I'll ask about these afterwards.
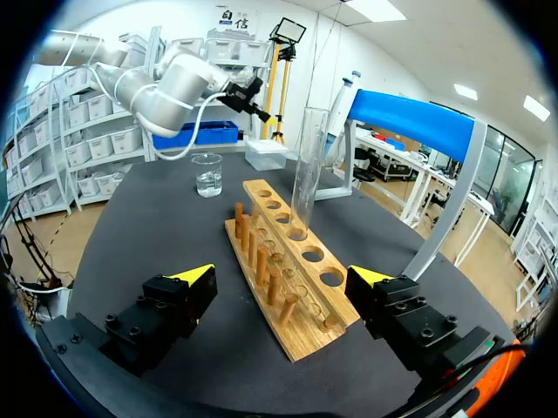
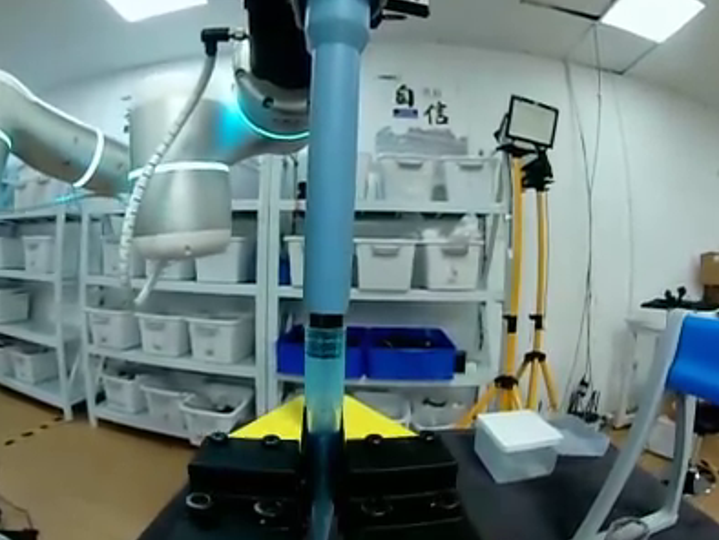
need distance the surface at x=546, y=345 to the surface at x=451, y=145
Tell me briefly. roughly 145 centimeters
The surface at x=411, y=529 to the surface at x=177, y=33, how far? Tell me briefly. They're about 290 centimeters apart.
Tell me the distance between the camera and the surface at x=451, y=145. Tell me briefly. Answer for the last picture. Approximately 233 centimeters.
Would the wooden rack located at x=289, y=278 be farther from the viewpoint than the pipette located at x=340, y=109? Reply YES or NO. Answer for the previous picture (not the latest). NO
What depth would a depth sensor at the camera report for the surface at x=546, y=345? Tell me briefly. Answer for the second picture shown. Estimated at 232 centimeters.
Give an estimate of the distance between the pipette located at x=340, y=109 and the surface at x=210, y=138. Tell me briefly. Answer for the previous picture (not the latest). roughly 155 centimeters
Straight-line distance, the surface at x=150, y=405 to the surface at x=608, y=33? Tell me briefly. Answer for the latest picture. Around 376 centimeters, point to point.
